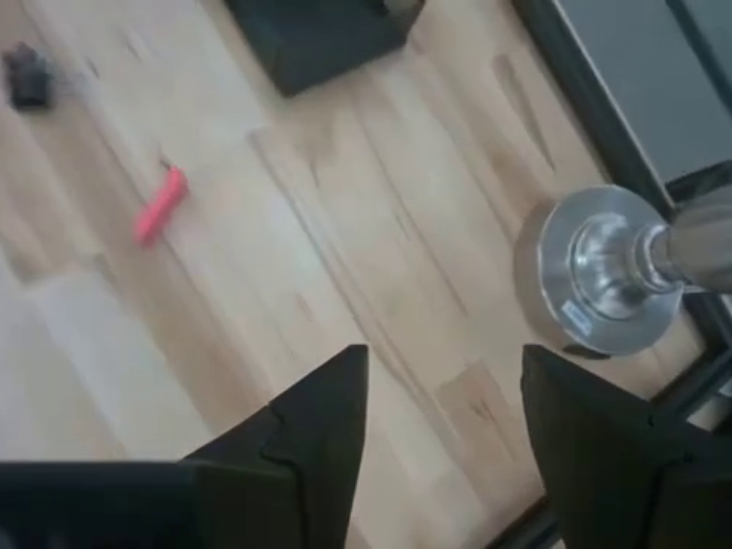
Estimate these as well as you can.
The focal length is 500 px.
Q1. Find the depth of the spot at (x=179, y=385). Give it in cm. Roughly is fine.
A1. About 30 cm.

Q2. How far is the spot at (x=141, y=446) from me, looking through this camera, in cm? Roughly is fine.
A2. About 29 cm.

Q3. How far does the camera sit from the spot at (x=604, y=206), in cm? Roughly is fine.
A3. About 35 cm.

